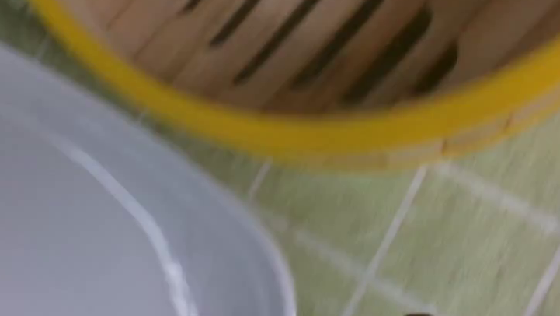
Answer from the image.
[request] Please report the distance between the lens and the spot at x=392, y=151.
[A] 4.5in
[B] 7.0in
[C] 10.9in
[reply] B
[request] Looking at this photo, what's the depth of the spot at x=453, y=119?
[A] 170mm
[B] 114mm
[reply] A
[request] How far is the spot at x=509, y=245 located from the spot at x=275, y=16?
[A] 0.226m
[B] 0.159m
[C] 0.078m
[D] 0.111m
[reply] D
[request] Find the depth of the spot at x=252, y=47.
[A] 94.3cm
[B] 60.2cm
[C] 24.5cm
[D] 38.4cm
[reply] C
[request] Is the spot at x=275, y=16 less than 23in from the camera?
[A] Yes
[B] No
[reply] A
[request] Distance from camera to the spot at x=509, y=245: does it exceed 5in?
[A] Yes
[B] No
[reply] A
